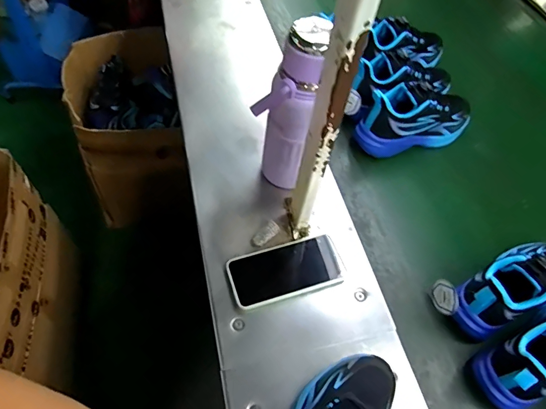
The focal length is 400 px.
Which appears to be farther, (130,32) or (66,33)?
(66,33)

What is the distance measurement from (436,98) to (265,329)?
1.599 ft

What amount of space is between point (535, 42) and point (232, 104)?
851 mm

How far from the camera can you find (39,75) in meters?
1.67

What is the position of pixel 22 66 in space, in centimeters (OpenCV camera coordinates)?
(-101.0, -55.9, 160.4)

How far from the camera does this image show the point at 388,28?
811mm

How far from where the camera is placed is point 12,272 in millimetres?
765

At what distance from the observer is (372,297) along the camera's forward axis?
55.6 centimetres

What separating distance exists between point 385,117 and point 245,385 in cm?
47.7

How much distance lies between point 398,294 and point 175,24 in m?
0.77

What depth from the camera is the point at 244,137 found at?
719mm

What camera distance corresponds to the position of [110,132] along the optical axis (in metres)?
1.02

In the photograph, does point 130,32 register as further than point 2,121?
No

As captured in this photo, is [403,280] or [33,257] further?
[33,257]

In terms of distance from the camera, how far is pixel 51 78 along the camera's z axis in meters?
1.72

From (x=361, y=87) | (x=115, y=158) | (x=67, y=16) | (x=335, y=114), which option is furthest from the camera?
(x=67, y=16)

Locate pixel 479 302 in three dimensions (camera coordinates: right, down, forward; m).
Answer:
(0.263, 0.126, 0.506)

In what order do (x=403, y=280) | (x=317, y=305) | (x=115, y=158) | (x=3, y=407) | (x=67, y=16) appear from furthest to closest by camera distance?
(x=67, y=16)
(x=115, y=158)
(x=403, y=280)
(x=317, y=305)
(x=3, y=407)

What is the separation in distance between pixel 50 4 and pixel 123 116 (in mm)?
832

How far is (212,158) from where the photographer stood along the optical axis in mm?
686

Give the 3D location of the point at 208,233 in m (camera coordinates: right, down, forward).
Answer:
(-0.100, 0.046, 0.618)

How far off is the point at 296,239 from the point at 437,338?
0.24 metres

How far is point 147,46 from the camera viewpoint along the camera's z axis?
1275 millimetres
